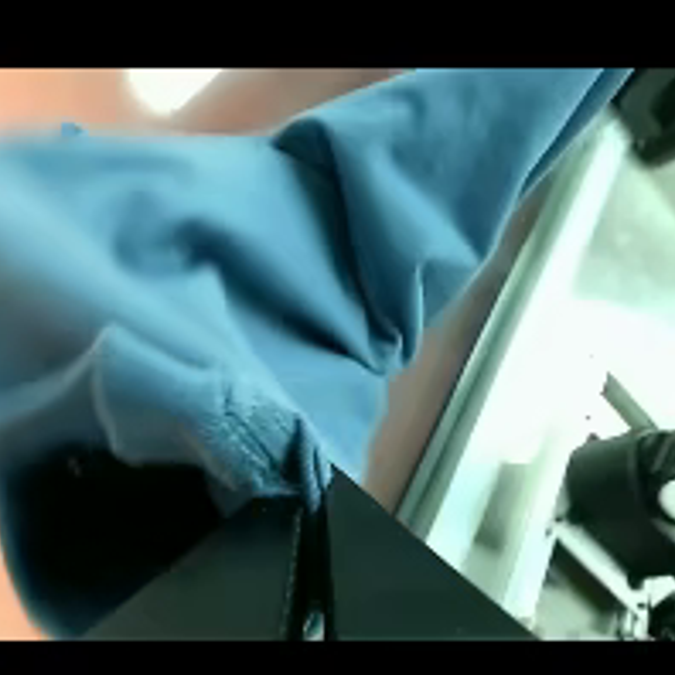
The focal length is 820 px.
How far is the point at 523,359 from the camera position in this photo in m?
0.848

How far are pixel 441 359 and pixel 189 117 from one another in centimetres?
32.0

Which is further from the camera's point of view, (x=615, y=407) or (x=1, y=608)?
(x=615, y=407)

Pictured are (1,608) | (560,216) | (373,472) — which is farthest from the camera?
(560,216)

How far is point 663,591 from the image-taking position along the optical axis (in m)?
0.805

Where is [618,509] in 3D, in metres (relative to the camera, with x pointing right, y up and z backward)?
(0.254, -0.156, -0.743)

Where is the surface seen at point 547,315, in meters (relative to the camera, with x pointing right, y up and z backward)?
(0.226, 0.024, -0.895)

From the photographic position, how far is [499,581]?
0.716 meters

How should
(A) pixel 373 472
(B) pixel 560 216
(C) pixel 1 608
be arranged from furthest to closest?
(B) pixel 560 216 > (A) pixel 373 472 > (C) pixel 1 608

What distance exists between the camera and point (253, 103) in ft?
2.399

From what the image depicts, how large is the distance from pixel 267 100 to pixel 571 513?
0.474 meters

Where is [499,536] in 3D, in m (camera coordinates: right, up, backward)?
(0.147, -0.182, -0.745)

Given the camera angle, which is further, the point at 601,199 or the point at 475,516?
the point at 601,199

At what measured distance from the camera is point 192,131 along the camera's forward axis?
0.674m

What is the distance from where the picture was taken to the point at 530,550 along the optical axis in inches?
28.88

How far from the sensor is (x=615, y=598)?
79.0 cm

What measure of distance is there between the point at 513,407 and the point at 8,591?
1.664 feet

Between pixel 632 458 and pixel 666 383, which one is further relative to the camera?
pixel 666 383

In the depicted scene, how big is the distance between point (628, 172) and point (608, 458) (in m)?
0.529

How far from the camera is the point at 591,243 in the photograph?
1.017m

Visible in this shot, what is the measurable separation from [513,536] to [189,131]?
45.6 centimetres

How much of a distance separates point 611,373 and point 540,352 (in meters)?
0.102

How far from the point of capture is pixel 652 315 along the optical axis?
1.056m
